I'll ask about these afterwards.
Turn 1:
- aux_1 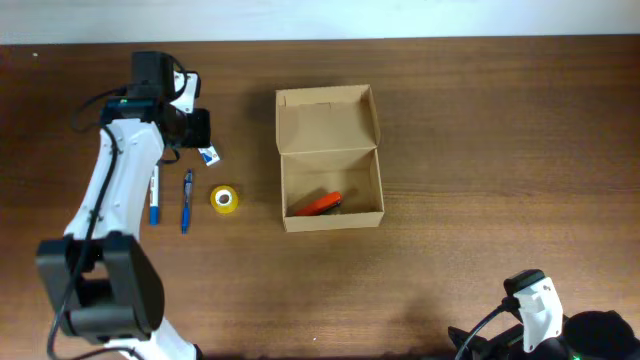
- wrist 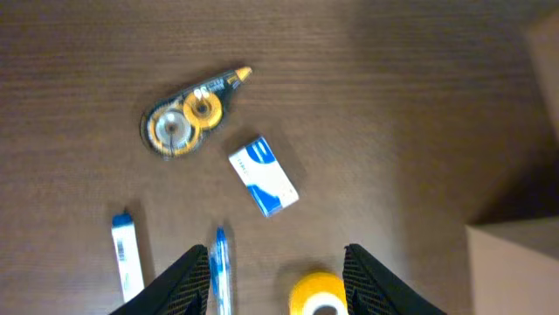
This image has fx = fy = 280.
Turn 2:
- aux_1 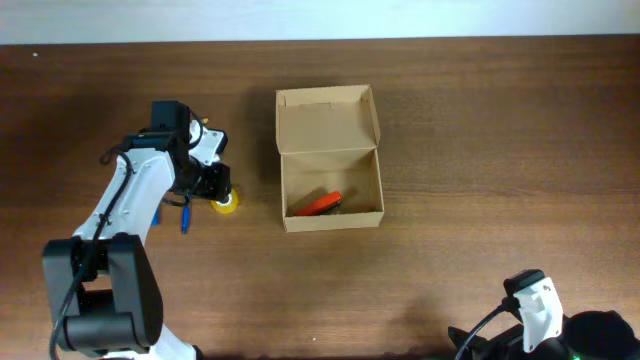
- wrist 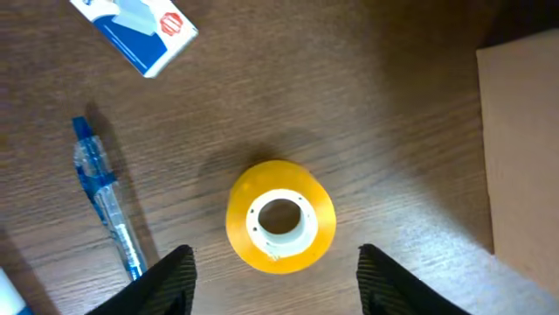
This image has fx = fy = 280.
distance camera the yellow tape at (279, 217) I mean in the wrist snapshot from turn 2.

Somewhere near 15.8 cm.

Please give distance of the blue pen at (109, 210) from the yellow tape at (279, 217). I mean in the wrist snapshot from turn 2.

My estimate is 8.6 cm.

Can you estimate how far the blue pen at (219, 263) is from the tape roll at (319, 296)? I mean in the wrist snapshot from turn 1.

roughly 8.0 cm

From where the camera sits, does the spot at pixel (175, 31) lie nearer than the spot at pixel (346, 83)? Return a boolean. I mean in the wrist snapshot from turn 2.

True

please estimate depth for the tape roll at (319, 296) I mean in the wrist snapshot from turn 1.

About 21.3 cm from the camera.

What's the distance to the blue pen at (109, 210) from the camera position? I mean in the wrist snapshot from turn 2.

13.7 cm from the camera.

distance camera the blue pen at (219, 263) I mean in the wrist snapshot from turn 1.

Looks like 22.1 cm.

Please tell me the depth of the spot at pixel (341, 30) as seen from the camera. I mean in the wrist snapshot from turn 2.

Depth: 14.1 cm.

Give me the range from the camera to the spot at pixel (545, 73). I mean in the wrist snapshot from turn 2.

Depth: 12.2 cm.

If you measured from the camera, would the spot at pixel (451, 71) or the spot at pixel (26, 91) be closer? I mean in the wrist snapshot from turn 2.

the spot at pixel (26, 91)

